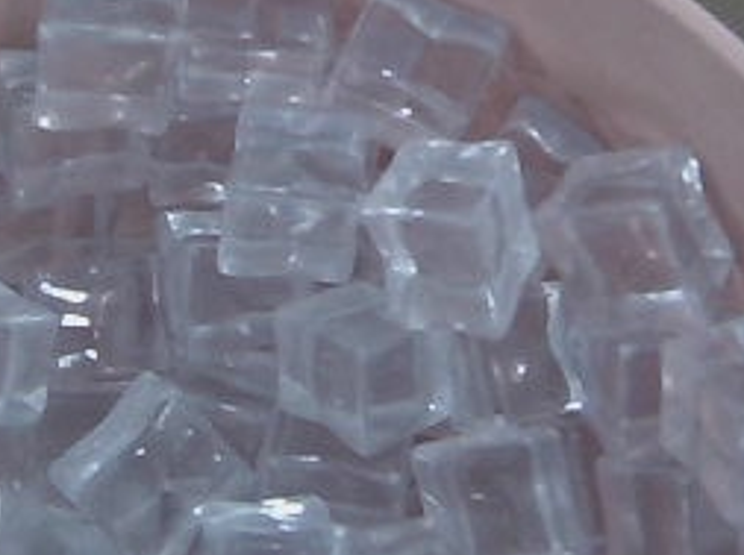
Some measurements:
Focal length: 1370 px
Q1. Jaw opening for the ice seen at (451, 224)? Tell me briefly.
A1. Just about 2.5 cm.

